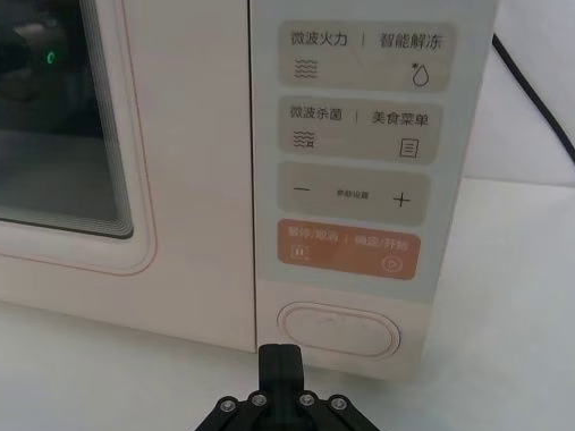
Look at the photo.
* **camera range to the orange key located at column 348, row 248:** 191 mm
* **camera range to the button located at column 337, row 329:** 215 mm
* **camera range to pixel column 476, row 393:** 239 mm
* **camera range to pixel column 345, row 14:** 148 mm
